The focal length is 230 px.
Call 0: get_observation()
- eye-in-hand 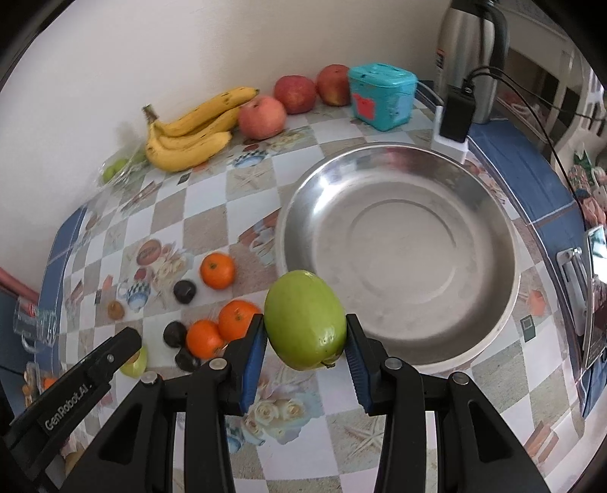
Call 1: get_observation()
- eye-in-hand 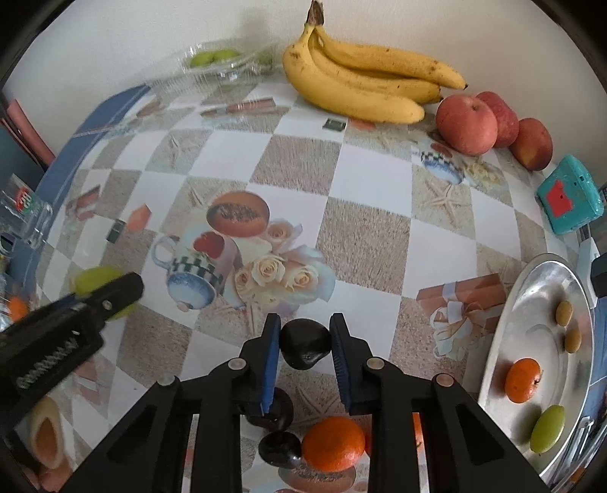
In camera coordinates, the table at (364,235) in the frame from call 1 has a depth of 16.4 cm.
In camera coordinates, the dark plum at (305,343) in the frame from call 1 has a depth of 11.3 cm.
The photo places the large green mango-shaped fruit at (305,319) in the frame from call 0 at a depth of 9.4 cm.
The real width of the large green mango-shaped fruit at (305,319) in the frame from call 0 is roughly 3.7 cm.
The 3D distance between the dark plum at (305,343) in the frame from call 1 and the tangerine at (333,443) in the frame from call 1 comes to 5.8 cm.
